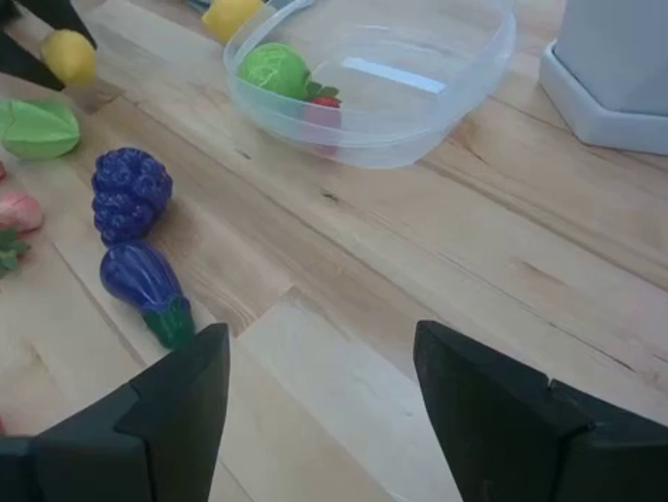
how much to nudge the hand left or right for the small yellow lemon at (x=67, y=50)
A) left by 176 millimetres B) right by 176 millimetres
A) left by 176 millimetres
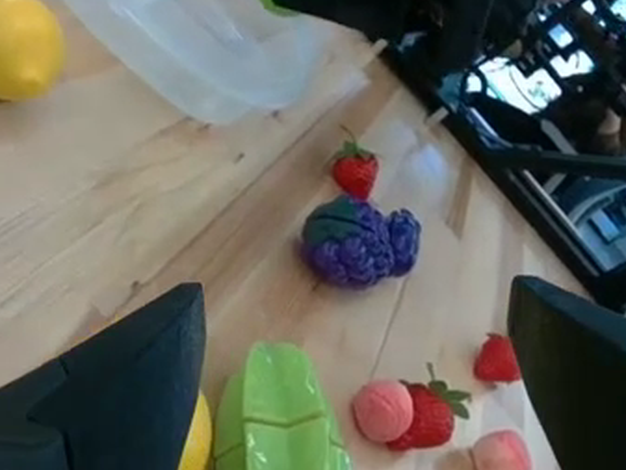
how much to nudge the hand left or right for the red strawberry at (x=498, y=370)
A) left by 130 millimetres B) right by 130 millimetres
B) right by 130 millimetres
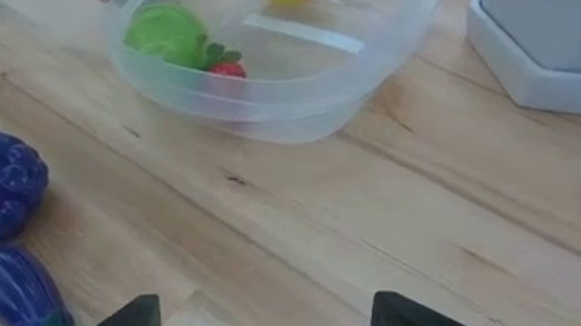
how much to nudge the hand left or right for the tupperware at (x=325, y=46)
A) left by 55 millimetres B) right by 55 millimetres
B) right by 55 millimetres
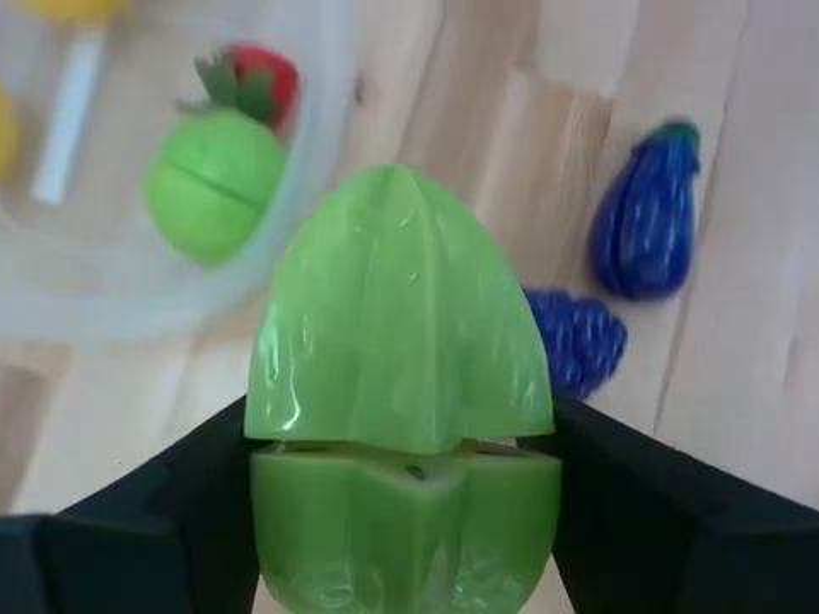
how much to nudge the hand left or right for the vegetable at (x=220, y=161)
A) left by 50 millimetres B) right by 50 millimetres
A) left by 50 millimetres
